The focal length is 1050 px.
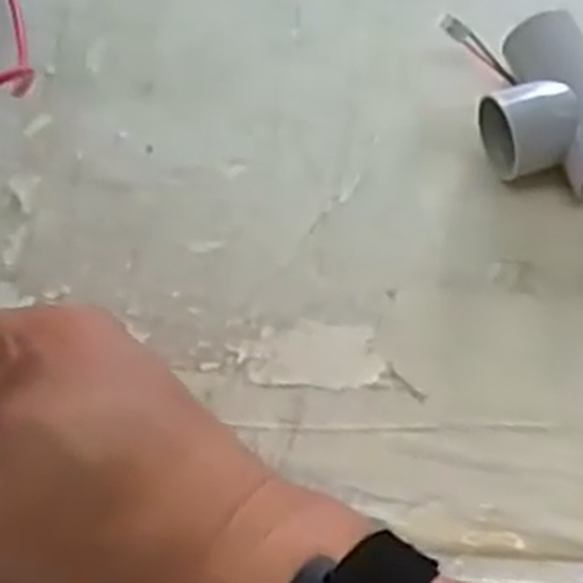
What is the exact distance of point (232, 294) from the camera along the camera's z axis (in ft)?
1.305

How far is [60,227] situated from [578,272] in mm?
200

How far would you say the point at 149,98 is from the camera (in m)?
0.432

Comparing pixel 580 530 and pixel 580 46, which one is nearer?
pixel 580 530

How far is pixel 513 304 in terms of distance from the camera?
39.7 centimetres

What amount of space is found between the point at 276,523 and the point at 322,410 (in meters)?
0.101

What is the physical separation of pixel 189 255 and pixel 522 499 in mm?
151

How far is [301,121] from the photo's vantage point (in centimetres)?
42.4

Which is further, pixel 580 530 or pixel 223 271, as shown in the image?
pixel 223 271

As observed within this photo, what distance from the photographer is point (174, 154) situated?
1.394 ft

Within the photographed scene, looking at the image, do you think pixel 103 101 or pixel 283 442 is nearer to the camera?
pixel 283 442

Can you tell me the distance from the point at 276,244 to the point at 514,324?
9.6 centimetres

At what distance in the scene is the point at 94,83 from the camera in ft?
1.419

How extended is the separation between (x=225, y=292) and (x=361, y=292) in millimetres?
51

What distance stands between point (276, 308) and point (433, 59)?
0.411 ft

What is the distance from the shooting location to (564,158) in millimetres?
404

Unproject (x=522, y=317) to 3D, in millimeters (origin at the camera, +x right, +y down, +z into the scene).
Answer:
(87, 10, 394)

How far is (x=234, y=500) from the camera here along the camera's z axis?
0.282 metres

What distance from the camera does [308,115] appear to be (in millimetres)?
424

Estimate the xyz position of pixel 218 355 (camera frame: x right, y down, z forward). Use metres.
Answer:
(-0.026, 0.023, 0.387)

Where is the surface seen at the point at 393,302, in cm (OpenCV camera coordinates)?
(3.8, 0.4, 39.6)
